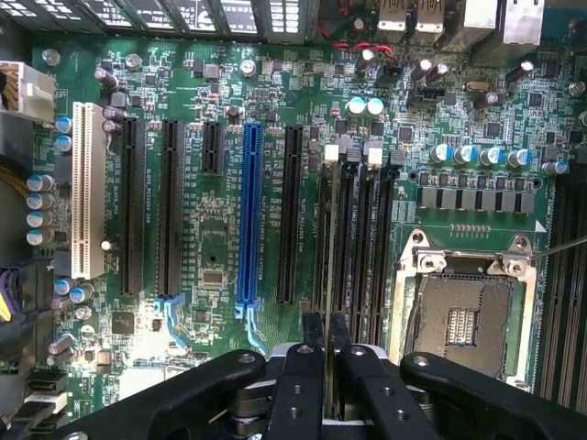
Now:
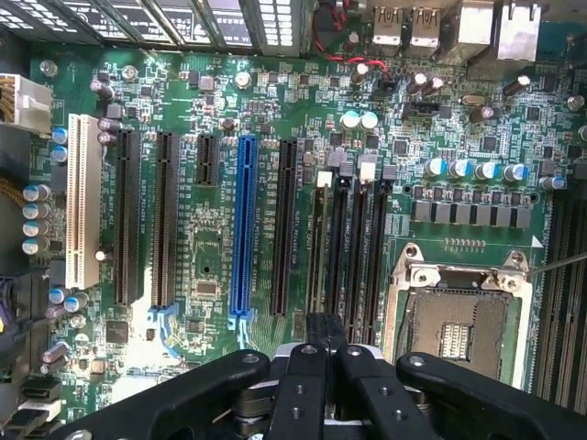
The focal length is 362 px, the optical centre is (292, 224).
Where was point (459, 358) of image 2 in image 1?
[466, 343]
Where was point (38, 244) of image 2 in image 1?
[42, 235]
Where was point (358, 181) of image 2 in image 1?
[364, 168]
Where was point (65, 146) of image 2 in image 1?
[69, 135]
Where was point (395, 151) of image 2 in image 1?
[401, 138]
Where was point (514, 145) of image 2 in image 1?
[517, 131]
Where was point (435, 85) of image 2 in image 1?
[440, 71]
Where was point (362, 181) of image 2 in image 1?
[369, 168]
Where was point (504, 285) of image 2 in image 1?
[510, 270]
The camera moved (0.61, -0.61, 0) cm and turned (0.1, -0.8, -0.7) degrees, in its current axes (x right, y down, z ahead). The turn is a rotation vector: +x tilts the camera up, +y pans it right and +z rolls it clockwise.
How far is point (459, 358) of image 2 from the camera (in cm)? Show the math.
Same point in image 1: (466, 343)
Lens distortion: small
Corrected for the turn = (466, 343) rotated by (-0.1, 0.8, 0.7) degrees = (471, 347)
Disparity in x = 471 - 459 = 12 px
Pixels from centre = 471 - 292 = 179 px
Depth = (focal length * move right - pixels from centre * move ahead) / disparity = (362 * 0.61 - 179 * 0) / 12 = (220.82 - 0) / 12 = 220.82 / 12 = 18.4 cm
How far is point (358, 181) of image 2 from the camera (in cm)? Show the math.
Same point in image 1: (364, 168)
Lens distortion: small
Corrected for the turn = (364, 168) rotated by (-0.1, 0.8, 0.7) degrees = (370, 169)
Disparity in x = 370 - 358 = 12 px
Pixels from centre = 370 - 292 = 78 px
Depth = (focal length * move right - pixels from centre * move ahead) / disparity = (362 * 0.61 - 78 * 0) / 12 = (220.82 - 0) / 12 = 220.82 / 12 = 18.4 cm
